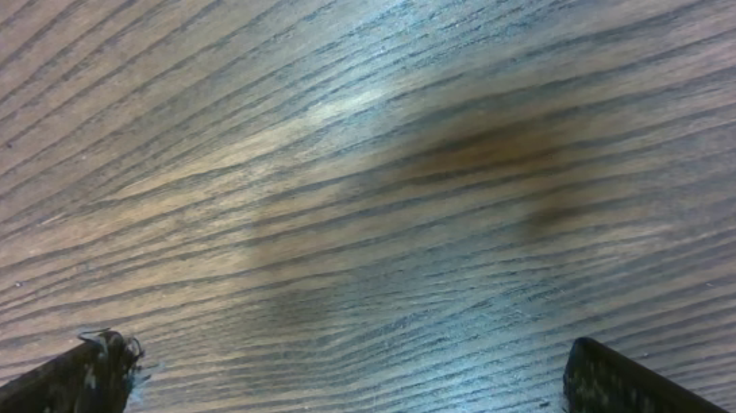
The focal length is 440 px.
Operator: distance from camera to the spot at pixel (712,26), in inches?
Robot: About 4 in from the camera.
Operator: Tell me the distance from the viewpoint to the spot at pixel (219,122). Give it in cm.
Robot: Roughly 14 cm.
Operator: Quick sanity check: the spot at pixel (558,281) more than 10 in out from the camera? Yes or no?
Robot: No
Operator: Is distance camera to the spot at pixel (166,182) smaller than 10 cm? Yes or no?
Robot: No
